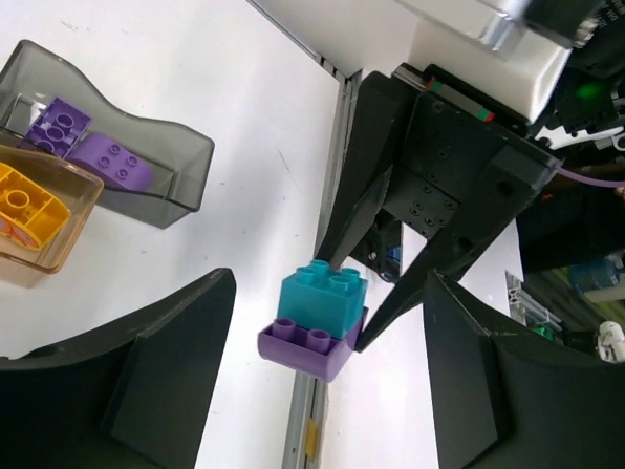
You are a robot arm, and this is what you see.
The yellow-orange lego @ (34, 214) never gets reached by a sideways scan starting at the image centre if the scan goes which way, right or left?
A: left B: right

B

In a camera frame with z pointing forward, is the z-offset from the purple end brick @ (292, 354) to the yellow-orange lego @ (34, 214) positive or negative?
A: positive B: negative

A

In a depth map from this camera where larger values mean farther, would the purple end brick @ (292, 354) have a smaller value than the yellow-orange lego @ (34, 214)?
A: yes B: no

A

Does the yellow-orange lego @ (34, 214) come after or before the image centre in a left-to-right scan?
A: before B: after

A

